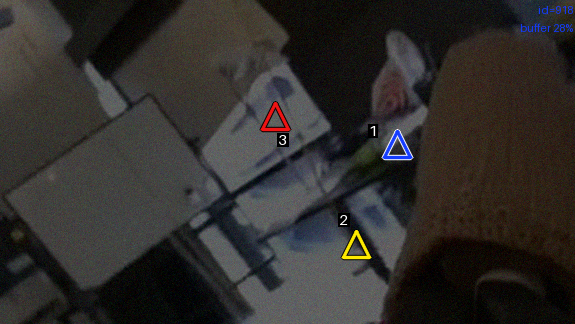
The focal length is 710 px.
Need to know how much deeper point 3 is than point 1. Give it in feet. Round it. 6 feet.
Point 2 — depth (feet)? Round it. 11 feet.
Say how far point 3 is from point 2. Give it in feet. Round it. 5 feet.
